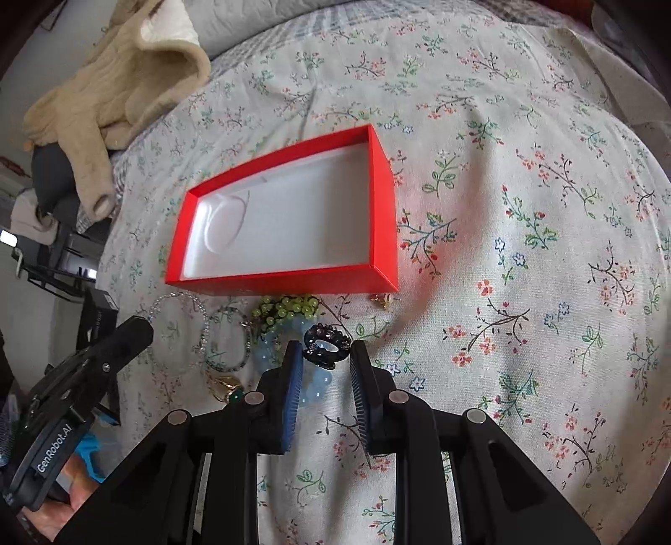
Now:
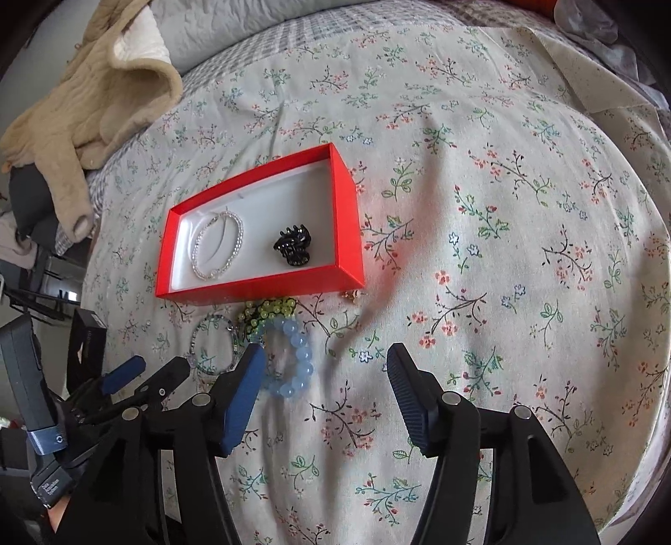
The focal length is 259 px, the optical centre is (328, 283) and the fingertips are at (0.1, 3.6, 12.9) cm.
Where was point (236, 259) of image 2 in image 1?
[256, 249]
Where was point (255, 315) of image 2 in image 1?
[272, 312]
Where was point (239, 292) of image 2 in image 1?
[257, 286]
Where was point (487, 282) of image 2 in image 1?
[531, 297]
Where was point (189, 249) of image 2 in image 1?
[206, 234]
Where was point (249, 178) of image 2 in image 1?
[276, 160]
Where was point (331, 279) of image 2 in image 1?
[361, 279]
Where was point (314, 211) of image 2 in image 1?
[346, 202]
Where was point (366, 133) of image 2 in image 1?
[406, 121]
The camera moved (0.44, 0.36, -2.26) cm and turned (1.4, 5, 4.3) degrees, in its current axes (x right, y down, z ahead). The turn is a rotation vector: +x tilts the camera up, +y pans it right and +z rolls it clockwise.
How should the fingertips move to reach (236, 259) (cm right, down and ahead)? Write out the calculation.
In image 1: (256, 249)
Lens distortion: small
Without the rotation = (256, 249) rotated by (-1.4, -5, -4.3) degrees = (229, 261)
Parallax in x = 229 - 236 = -7 px, too small to triangulate
Estimated depth ≈ 19.7 cm
Right of the camera ≈ -7.3 cm
Down from the camera ≈ -2.0 cm
From the fingertips = (right, down, depth) - fingertips = (-7.3, -2.0, 19.7) - (0.1, 3.6, 12.9) = (-7.4, -5.6, 6.8) cm
Would closing now pinch that exact spot? no
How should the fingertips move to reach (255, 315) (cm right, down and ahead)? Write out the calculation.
In image 1: (272, 312)
Lens distortion: small
Without the rotation = (272, 312) rotated by (-1.4, -5, -4.3) degrees = (250, 324)
Parallax in y = 324 - 315 = 9 px, too small to triangulate
Estimated depth ≈ 21.3 cm
Right of the camera ≈ -6.2 cm
Down from the camera ≈ 2.7 cm
From the fingertips = (right, down, depth) - fingertips = (-6.2, 2.7, 21.3) - (0.1, 3.6, 12.9) = (-6.3, -0.9, 8.4) cm
Would closing now pinch that exact spot? no
